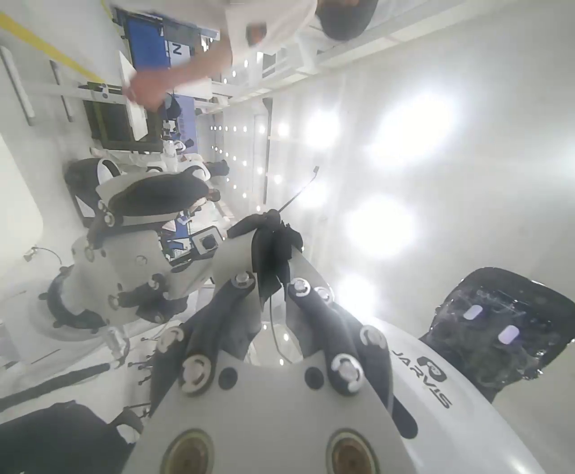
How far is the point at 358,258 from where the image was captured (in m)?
4.203

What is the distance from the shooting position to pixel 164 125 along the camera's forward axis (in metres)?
2.388

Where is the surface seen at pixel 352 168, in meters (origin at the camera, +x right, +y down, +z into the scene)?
(1.515, -1.321, 3.972)

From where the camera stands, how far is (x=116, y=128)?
228.6 centimetres

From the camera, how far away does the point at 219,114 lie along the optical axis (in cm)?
678.8

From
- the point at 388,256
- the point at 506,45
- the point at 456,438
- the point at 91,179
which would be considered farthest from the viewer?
the point at 388,256

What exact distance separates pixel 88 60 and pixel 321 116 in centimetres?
391.7

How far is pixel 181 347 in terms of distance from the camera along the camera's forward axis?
0.068 m

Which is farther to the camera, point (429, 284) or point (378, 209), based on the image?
point (378, 209)

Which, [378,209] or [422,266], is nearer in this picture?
[422,266]

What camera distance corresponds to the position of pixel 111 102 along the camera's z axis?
165.1 centimetres

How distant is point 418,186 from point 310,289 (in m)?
3.756

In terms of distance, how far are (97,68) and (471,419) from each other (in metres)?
4.395

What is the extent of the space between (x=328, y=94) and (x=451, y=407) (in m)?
5.258

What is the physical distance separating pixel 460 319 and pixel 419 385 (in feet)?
0.787

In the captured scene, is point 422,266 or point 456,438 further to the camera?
point 422,266

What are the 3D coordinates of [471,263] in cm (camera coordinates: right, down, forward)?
(257.5, 37.4, 265.3)

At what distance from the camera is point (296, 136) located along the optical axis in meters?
5.160

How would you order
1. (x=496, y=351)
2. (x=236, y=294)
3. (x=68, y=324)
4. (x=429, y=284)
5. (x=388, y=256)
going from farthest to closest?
(x=388, y=256) → (x=429, y=284) → (x=496, y=351) → (x=68, y=324) → (x=236, y=294)

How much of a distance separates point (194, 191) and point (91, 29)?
4505mm

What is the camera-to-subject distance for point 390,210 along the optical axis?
3.483 metres

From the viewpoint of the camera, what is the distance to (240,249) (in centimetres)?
10.7

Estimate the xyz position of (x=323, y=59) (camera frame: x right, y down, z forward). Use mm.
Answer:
(980, -3665, 4169)
